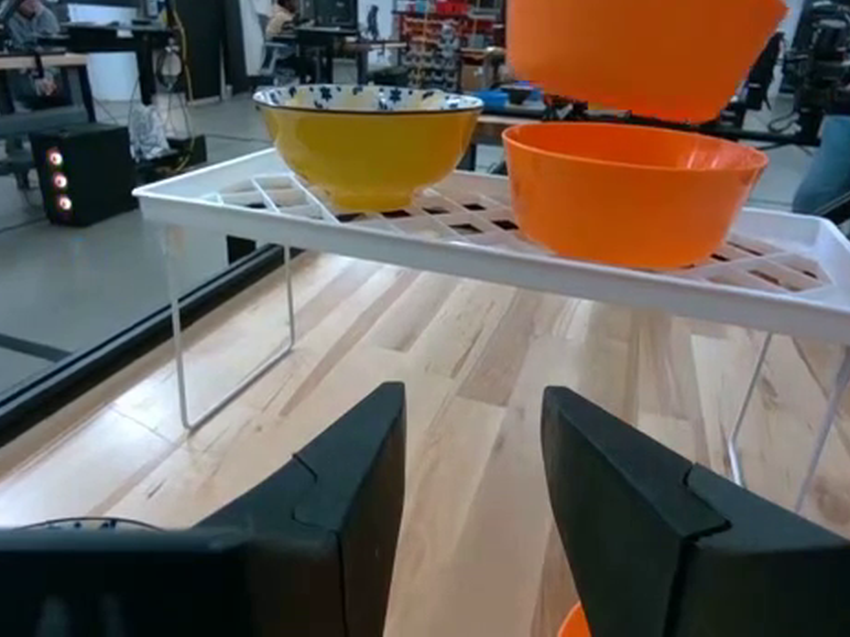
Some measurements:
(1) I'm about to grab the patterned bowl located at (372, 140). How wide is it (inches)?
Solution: Close to 3.8 inches.
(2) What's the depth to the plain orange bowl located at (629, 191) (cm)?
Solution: I'd say 23.5 centimetres.
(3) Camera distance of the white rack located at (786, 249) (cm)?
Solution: Approximately 30.4 centimetres.
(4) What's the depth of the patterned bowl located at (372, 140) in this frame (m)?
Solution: Around 0.277 metres.
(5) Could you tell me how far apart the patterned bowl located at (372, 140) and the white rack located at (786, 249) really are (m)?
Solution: I get 0.218 metres.
